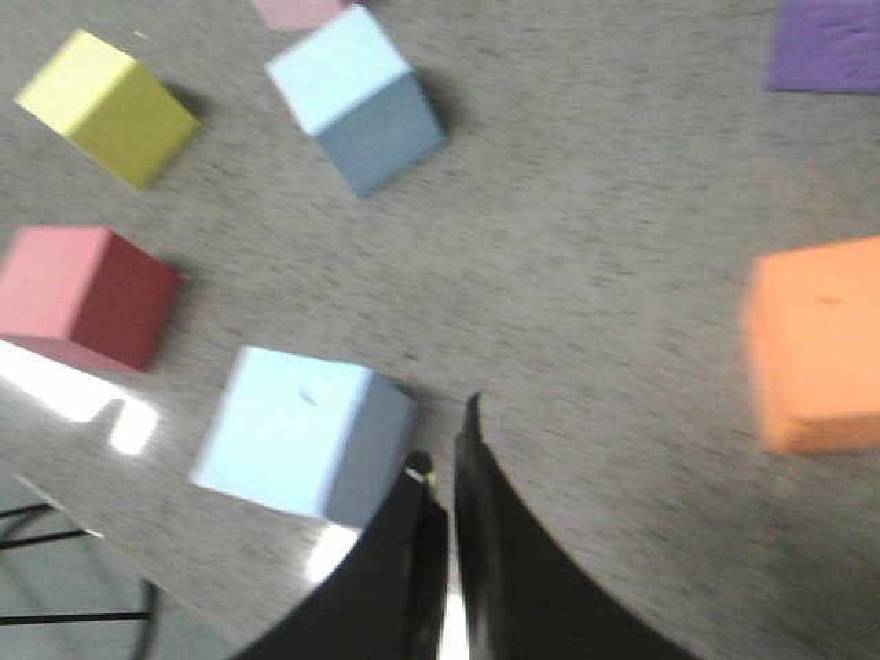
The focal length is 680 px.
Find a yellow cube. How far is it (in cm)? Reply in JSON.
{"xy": [92, 95], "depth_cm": 39.2}
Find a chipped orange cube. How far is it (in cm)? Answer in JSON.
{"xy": [811, 315], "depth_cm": 22.5}
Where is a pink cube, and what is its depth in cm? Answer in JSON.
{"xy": [87, 296], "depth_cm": 33.8}
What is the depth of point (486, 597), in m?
0.071
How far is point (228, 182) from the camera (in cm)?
41.8
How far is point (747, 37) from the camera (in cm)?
34.3
